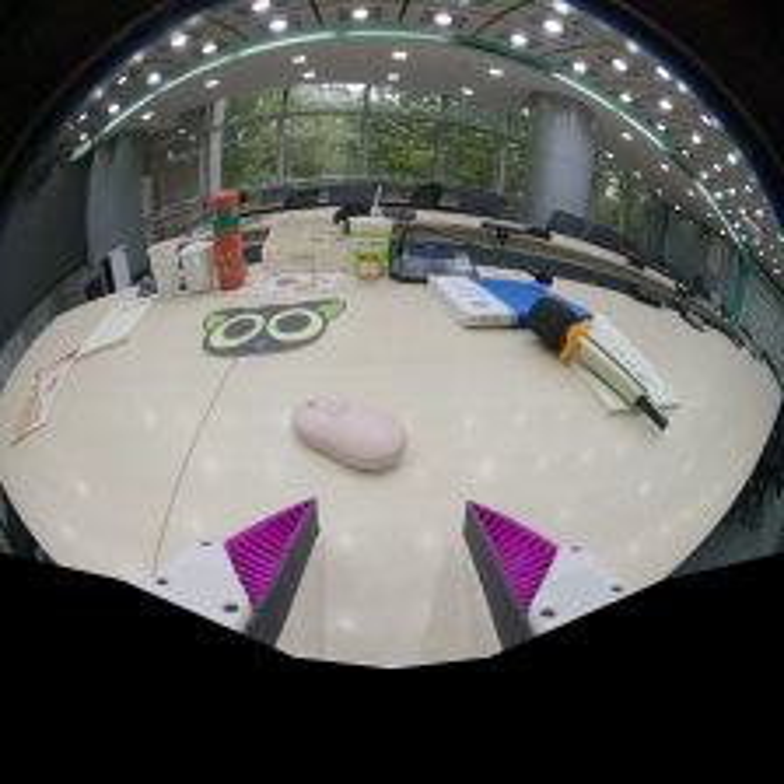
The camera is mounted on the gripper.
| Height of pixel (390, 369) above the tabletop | 0.0 cm. |
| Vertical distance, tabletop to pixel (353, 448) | 2.1 cm. |
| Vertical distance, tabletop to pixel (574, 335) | 5.2 cm. |
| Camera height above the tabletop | 20.7 cm. |
